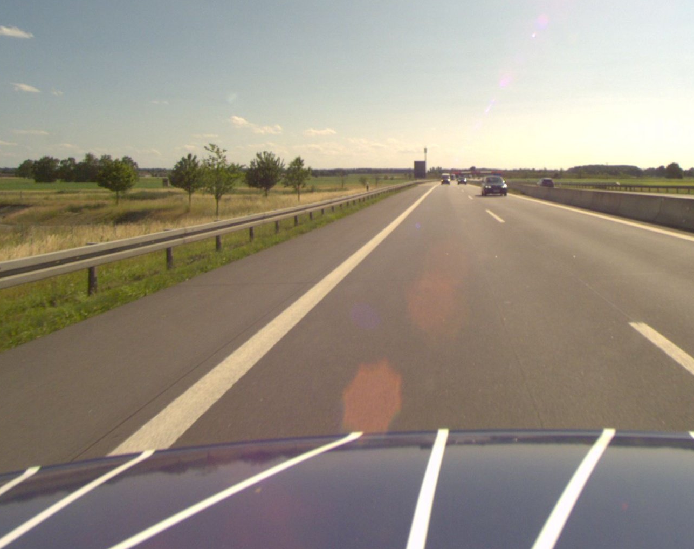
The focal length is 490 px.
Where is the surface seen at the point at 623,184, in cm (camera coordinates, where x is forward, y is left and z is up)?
(4910, -3057, 946)

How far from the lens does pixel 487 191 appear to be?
40.3 m

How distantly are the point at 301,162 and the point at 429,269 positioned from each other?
4527 cm

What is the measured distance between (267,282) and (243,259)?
2752 millimetres

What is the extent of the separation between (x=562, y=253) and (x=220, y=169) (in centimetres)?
2613

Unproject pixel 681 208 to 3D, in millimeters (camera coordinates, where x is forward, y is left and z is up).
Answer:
(11945, -9161, 1650)

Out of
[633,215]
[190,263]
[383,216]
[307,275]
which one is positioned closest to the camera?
[307,275]

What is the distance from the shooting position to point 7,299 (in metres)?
6.36

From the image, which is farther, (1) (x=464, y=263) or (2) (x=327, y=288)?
(1) (x=464, y=263)

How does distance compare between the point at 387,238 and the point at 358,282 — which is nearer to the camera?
the point at 358,282

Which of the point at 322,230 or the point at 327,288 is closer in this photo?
the point at 327,288

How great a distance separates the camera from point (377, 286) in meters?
7.80

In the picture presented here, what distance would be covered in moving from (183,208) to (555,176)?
4272 cm

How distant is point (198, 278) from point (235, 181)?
24835mm

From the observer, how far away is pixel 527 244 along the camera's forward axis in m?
11.3

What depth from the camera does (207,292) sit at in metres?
8.33

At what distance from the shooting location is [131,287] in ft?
31.4

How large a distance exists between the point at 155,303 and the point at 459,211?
1692 cm

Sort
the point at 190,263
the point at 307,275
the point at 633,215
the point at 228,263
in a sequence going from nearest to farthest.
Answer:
1. the point at 307,275
2. the point at 228,263
3. the point at 190,263
4. the point at 633,215

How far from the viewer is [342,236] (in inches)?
588

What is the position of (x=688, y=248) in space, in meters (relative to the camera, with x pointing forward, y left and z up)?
(9.37, -7.24, 0.45)

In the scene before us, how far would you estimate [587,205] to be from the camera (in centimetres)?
2058

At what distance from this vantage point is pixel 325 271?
31.2 ft
